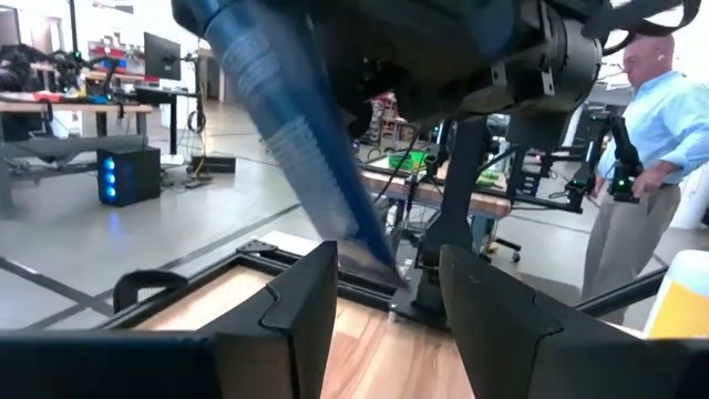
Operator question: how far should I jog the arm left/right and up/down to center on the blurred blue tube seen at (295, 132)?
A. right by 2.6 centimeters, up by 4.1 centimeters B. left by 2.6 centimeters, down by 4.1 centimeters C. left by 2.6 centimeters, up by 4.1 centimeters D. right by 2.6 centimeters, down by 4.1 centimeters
C
